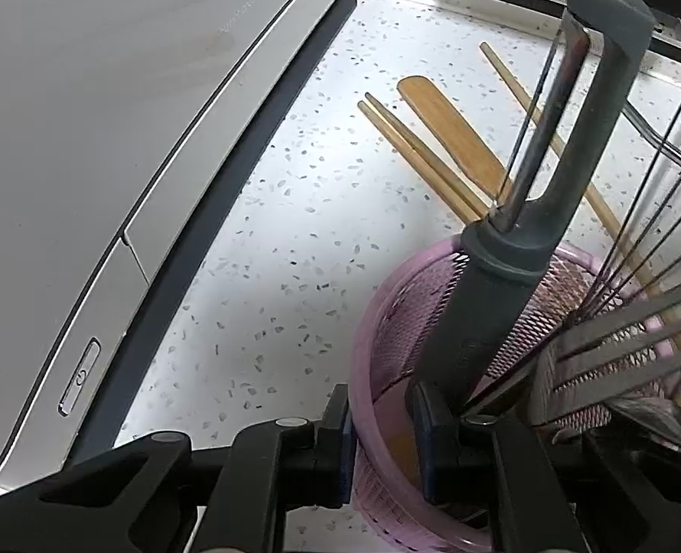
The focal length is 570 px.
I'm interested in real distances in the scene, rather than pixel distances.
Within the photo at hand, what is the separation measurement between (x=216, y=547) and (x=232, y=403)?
0.547ft

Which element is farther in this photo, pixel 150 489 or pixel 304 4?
pixel 304 4

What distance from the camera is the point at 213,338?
24.5 cm

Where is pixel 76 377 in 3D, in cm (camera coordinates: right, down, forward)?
(-9.6, 3.7, 18.9)

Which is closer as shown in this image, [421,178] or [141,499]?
[141,499]

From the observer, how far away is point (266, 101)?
1.040 ft

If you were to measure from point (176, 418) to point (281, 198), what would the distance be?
0.12m

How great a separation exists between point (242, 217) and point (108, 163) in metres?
0.11

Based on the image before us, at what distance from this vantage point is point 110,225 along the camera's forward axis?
185 millimetres

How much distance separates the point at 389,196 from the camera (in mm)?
287

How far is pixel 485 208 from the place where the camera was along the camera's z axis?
0.925 feet

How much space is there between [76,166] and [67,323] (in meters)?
0.05

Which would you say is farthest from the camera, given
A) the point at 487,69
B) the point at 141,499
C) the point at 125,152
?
the point at 487,69

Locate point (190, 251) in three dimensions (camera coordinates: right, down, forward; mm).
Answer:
(-71, -12, 263)

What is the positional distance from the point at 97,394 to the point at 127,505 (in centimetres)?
16.8

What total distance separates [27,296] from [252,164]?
0.541 feet

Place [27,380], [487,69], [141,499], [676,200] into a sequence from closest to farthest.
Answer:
1. [141,499]
2. [27,380]
3. [676,200]
4. [487,69]

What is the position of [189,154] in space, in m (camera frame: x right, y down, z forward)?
(-0.063, -0.050, 0.226)

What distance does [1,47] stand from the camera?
0.345ft

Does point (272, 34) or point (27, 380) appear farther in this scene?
point (272, 34)

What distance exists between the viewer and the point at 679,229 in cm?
28.3

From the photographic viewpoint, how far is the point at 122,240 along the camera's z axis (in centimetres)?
19.6

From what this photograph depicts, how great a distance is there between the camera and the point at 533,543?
6.5cm
